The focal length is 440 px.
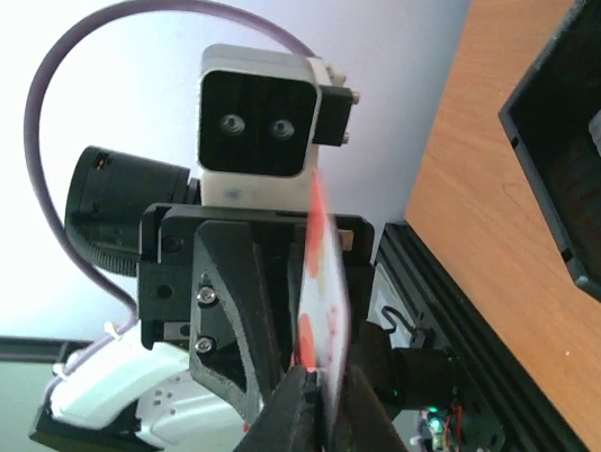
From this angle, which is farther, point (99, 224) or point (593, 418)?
point (593, 418)

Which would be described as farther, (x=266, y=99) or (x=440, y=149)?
(x=440, y=149)

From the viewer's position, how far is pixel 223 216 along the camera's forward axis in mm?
174

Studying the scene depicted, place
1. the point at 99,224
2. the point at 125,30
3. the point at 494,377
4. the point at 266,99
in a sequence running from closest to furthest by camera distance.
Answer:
the point at 266,99, the point at 99,224, the point at 494,377, the point at 125,30

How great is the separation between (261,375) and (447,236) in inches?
16.96

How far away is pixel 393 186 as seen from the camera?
69.4 cm

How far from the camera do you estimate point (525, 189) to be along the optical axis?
1.245 ft

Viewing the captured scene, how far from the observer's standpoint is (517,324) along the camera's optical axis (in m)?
0.367

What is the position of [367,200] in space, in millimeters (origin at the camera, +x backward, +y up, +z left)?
(-703, 41, -108)

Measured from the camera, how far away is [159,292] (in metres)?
0.191

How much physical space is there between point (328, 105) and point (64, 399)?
1.242 feet

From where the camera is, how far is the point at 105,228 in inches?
9.53

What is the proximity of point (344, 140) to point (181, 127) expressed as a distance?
48.0 cm

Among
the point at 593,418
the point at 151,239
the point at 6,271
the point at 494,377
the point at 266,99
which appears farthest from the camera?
the point at 6,271

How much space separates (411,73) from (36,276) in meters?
0.635

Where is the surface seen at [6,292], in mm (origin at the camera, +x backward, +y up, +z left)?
(-689, -102, 450)

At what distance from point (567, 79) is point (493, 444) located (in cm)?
27.7

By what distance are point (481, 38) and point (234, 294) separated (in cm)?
47.4

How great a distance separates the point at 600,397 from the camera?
27.7 centimetres

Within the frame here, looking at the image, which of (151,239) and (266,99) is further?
(151,239)

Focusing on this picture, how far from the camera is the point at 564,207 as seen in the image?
24.2cm

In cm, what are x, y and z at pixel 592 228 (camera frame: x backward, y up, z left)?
(-23.7, -0.1, -16.4)

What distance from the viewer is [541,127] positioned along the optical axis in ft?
0.938
